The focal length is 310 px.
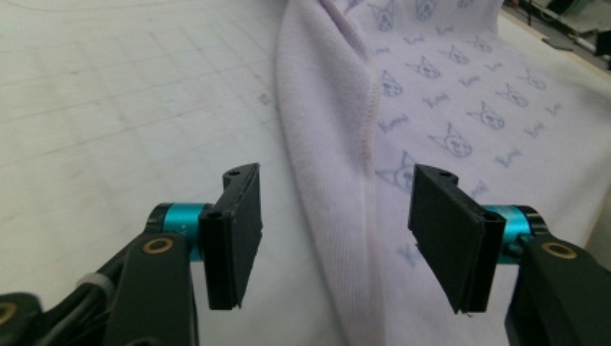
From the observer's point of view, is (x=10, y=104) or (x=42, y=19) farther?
(x=42, y=19)

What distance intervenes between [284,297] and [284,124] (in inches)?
3.52

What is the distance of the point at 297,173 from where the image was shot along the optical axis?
0.492 ft

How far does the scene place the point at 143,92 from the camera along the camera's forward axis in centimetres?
16.0

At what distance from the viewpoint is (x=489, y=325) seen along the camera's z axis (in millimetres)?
111

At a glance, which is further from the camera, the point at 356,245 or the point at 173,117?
the point at 173,117

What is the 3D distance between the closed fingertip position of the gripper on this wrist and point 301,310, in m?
0.045

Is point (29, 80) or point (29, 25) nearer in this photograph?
point (29, 80)

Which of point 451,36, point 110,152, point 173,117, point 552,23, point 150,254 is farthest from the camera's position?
point 552,23

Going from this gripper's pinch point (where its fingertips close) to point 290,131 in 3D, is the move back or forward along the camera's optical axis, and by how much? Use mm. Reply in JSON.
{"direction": "forward", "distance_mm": 49}

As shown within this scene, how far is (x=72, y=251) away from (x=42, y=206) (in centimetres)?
2.2

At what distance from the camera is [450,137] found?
20.2 cm

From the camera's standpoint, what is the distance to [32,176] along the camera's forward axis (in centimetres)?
11.9

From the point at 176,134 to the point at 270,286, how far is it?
8.4 cm

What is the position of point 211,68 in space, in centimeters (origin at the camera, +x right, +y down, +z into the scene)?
(-5.6, -6.2, 18.5)

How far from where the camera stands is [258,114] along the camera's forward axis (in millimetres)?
172

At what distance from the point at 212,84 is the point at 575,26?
3.370 metres

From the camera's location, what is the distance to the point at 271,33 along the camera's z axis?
226 millimetres

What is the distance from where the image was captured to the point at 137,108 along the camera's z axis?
0.500ft

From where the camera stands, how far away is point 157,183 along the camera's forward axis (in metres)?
0.131

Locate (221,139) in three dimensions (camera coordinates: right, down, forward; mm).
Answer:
(-42, -17, 155)

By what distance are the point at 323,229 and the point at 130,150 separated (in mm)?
91

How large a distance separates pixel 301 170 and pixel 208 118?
0.056m

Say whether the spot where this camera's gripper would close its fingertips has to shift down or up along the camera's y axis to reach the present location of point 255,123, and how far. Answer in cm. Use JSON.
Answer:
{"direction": "up", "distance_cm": 3.4}

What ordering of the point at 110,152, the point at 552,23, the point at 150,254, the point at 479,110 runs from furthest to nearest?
the point at 552,23 → the point at 479,110 → the point at 110,152 → the point at 150,254

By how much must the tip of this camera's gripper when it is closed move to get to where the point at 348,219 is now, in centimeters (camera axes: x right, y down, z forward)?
(0.6, 1.0, 0.3)

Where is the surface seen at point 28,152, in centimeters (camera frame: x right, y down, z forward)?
(-11.2, -0.8, 12.5)
